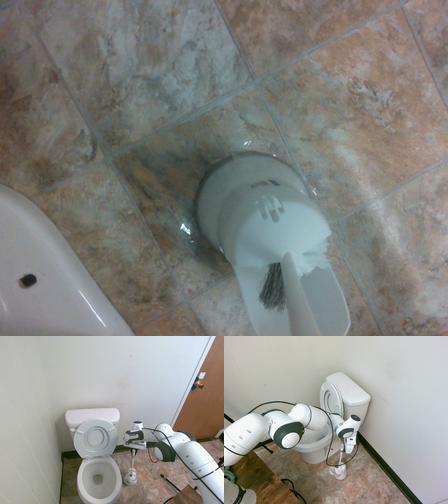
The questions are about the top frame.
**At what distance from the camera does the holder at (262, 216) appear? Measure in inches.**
Around 13.7 inches.

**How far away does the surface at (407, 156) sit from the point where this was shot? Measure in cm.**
Around 52.4 centimeters.

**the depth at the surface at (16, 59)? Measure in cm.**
Around 47.6 centimeters.

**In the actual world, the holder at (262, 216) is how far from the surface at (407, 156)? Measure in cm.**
Around 26.6 centimeters.

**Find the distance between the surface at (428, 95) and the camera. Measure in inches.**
Around 20.4 inches.

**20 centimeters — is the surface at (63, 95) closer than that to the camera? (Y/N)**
N.

